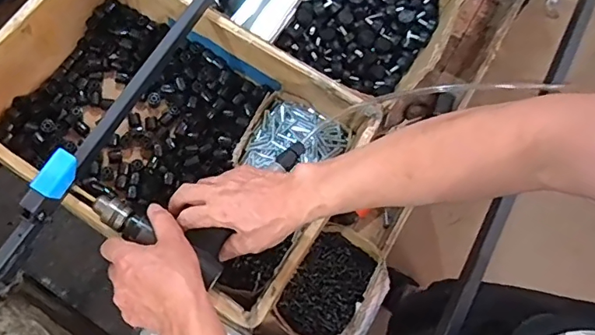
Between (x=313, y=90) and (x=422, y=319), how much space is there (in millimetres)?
576

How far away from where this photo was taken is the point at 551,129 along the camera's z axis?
1.372 ft

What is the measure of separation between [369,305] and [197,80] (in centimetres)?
44.2

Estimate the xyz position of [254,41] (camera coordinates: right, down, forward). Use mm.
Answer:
(-64, -184, 713)

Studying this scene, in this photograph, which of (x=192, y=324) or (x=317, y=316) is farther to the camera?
(x=317, y=316)

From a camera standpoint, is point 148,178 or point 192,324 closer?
point 192,324

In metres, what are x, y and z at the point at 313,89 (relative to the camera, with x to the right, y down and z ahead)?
(0.021, -0.117, 0.739)

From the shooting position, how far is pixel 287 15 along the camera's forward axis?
847 millimetres

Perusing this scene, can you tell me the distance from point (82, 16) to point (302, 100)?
40.5cm

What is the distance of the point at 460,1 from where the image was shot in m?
0.805

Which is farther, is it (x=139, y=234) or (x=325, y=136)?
(x=325, y=136)

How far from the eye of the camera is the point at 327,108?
0.774m

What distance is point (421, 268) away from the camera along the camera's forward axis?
4.871 feet

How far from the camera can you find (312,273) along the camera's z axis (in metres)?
0.786

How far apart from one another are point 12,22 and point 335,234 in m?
0.580

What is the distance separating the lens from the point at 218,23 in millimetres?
717

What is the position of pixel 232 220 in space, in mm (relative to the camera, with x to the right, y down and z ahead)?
(-74, 59, 551)

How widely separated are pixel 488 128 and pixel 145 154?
561 mm

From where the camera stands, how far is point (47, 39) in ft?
2.436

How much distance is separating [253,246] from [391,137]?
0.194 meters

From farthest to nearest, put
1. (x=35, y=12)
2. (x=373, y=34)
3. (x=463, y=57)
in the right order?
(x=463, y=57), (x=373, y=34), (x=35, y=12)

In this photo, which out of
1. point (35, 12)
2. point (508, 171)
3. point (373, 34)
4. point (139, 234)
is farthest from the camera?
point (373, 34)

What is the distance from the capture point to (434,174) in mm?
485
